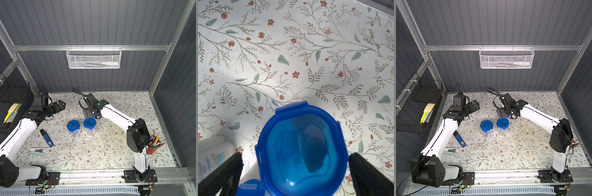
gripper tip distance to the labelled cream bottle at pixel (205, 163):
0.151 m
